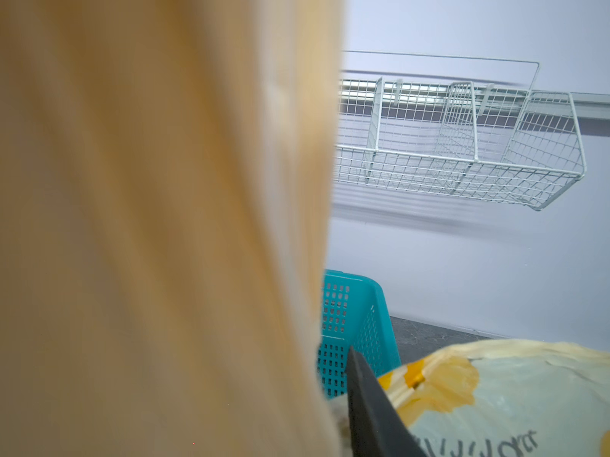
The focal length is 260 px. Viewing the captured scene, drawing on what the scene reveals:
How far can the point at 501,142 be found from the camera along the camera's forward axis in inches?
15.96

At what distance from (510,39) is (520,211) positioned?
25.5cm

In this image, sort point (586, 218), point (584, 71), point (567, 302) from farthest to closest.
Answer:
point (567, 302)
point (586, 218)
point (584, 71)

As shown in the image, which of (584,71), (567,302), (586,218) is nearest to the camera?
(584,71)

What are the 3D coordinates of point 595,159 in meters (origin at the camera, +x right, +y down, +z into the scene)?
(0.455, -0.102, 0.396)

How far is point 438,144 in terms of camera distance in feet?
1.397

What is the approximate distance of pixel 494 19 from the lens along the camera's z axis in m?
0.356

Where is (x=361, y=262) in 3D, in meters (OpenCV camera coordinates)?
(0.117, 0.064, 0.528)

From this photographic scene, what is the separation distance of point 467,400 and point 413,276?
446 mm

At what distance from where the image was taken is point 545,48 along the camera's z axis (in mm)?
356

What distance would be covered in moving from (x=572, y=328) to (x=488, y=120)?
0.408 m

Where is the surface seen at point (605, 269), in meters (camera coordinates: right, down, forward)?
(0.520, 0.066, 0.444)

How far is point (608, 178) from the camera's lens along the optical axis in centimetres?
40.1

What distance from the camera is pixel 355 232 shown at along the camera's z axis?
0.513 m

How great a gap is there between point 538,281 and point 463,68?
1.249ft

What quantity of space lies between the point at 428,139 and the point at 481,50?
5.20 inches

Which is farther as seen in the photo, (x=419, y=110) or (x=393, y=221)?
(x=393, y=221)

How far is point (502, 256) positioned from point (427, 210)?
6.17 inches

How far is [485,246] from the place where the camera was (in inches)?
18.63

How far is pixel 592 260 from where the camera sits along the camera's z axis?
0.443m

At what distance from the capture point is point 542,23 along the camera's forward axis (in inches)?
13.71

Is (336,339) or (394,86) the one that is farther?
(336,339)

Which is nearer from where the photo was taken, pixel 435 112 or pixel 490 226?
pixel 435 112
